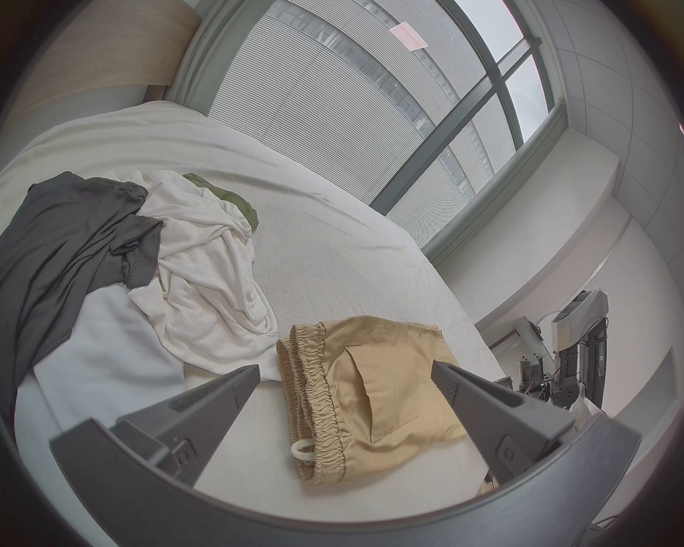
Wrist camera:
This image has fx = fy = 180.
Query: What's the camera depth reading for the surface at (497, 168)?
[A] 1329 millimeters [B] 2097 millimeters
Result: A
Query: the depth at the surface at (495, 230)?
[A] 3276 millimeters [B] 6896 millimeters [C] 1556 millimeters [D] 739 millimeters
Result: C
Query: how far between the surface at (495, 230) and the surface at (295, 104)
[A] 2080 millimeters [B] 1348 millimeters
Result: A
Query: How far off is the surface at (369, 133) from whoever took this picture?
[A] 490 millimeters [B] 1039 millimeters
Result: B
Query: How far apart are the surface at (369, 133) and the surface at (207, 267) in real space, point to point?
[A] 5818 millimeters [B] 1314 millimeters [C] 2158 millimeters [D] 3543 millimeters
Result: B
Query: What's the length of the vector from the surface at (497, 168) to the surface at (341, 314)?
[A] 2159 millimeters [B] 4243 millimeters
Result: A
